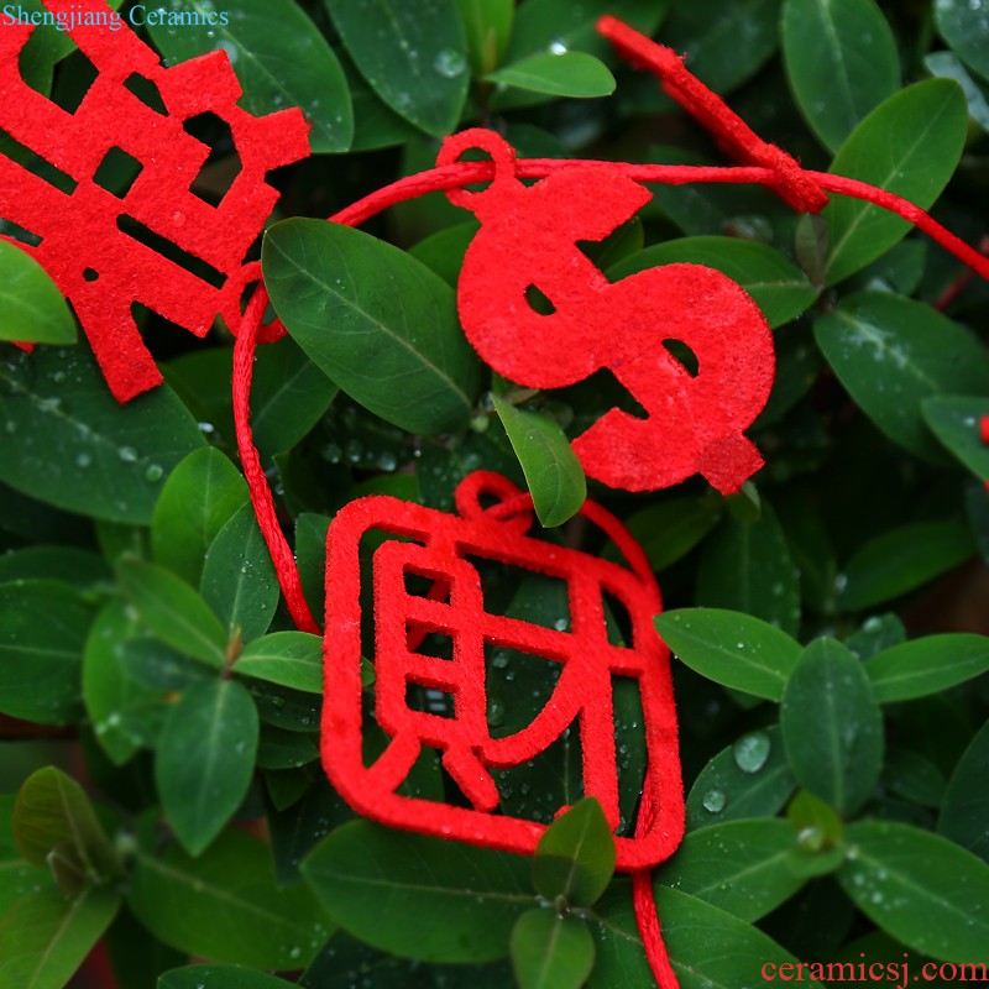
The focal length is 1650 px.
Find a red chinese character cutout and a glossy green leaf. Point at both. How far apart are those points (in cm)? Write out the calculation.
Red chinese character cutout: pixel (466, 668), depth ≈ 29.7 cm
Glossy green leaf: pixel (420, 888), depth ≈ 28.3 cm
Gap in the image plane ≈ 3.7 cm
Depth gap = 29.7 - 28.3 = 1.4 cm
Straight-line distance = √(gap in the image plane² + depth gap²) = √(3.7² + 1.4²) = 4.0 cm
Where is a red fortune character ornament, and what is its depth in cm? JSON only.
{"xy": [611, 325], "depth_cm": 30.7}
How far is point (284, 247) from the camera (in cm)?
29.8
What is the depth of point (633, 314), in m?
0.307
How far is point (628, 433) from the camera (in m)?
0.307
